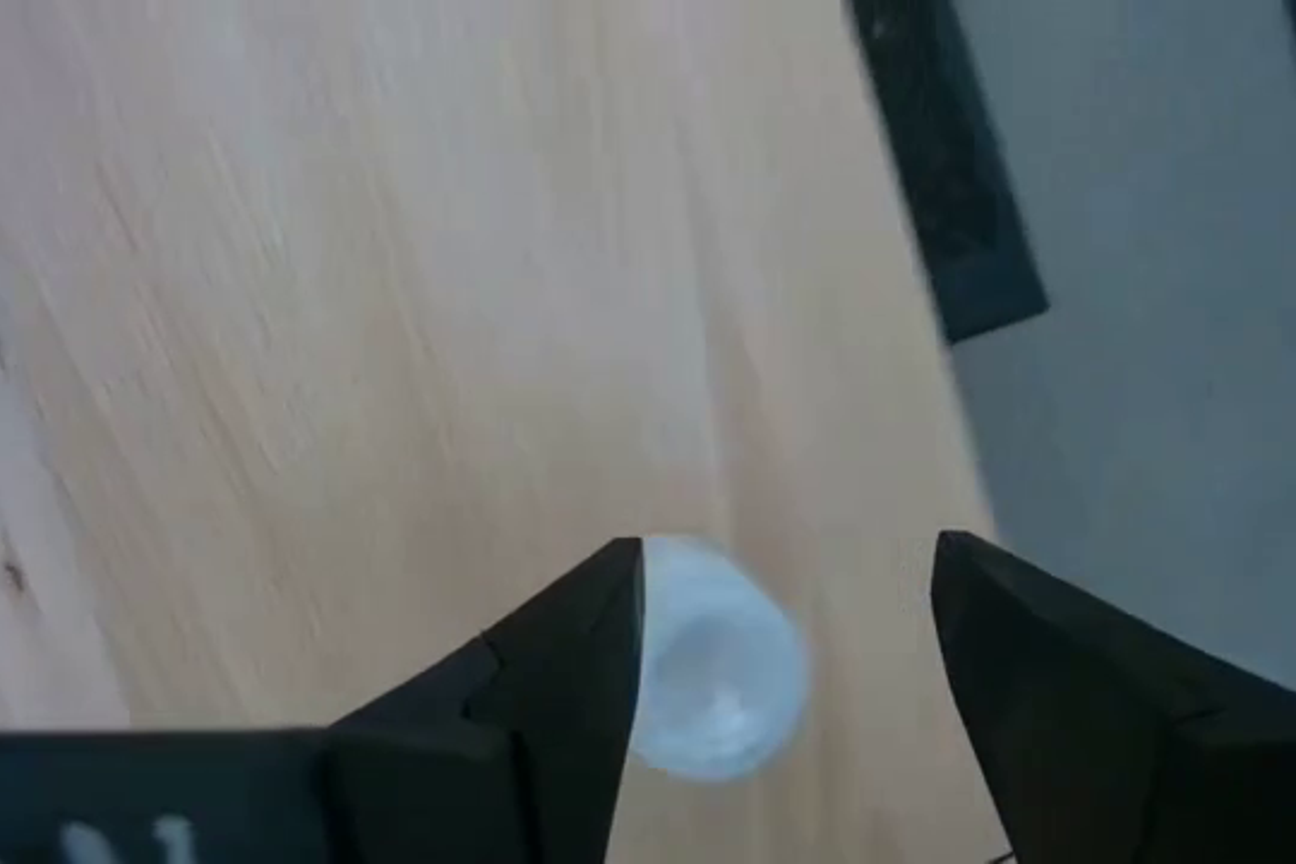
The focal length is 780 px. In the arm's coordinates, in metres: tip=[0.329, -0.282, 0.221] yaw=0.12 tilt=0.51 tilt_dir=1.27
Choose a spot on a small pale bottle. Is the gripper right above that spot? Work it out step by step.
Small pale bottle: at (711, 658)
Going straight down, the gripper lands at: (689, 549)
Error right in the picture: about 0.005 m
Error up in the picture: about -0.025 m
Picture right, in the arm's axes = (cos(yaw), sin(yaw)) = (cos(0.12), sin(0.12)) = (0.993, 0.120)
Picture up, in the arm's axes = (-sin(yaw), cos(yaw)) = (-0.120, 0.993)
Move = error right * picture right + error up * picture up = 0.005 * (0.993, 0.120) + (-0.025) * (-0.120, 0.993) = (0.008, -0.024) m
Goal = tip + move = (0.329, -0.282) + (0.008, -0.024) = (0.337, -0.306) m
Length of the move = sqrt(0.008^2 + (-0.024)^2) = 0.025 m
Lined up (within 0.02 m)? 0.025 >= 0.02, so no
